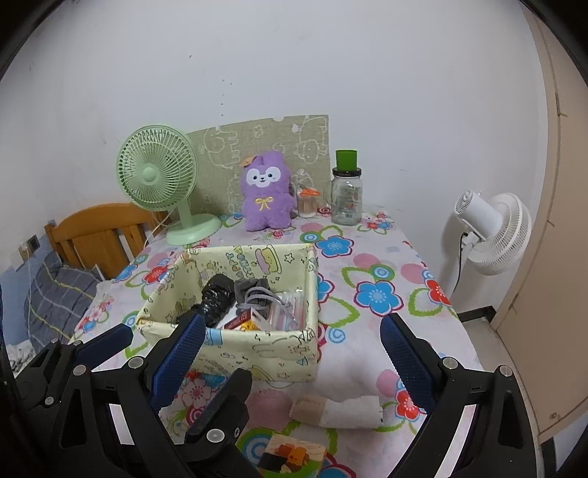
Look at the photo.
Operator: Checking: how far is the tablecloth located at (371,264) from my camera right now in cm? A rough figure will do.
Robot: 42
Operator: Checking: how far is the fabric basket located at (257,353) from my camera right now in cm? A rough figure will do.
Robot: 20
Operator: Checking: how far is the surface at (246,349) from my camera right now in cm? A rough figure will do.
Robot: 20
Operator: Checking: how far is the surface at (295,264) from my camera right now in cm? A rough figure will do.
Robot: 32
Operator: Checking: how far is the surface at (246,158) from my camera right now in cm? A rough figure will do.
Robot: 62
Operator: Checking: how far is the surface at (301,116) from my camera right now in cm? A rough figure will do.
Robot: 56
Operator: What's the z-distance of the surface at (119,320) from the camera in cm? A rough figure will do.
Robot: 33
